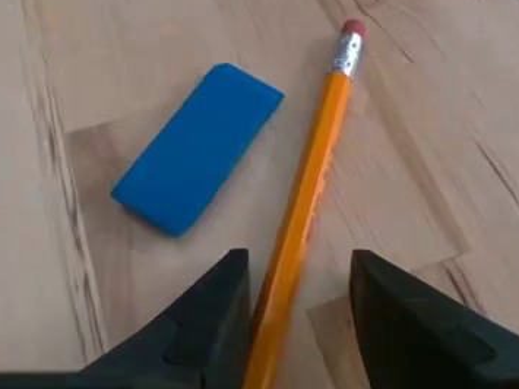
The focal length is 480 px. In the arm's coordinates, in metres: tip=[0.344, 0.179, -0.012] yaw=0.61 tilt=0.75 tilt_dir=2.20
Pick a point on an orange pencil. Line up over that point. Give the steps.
Orange pencil: pixel (304, 193)
Spot straight below the gripper: (307, 266)
Gap right in the picture ≈ -0.001 m
Gap up in the picture ≈ 0.016 m
Picture right, in the arm's axes = (cos(yaw), sin(yaw)) = (cos(0.61), sin(0.61)) = (0.820, 0.573)
Picture up, in the arm's axes = (-sin(yaw), cos(yaw)) = (-0.573, 0.820)
Move = gap right · picture right + gap up · picture up = -0.001 · (0.820, 0.573) + 0.016 · (-0.573, 0.820) = (-0.010, 0.013) m
Target = tip + move = (0.344, 0.179) + (-0.010, 0.013) = (0.334, 0.192) m
Length of the move = √((-0.010)² + 0.013²) = 0.016 m
Lined up before the move (within 0.02 m)? 0.016 < 0.02, so yes
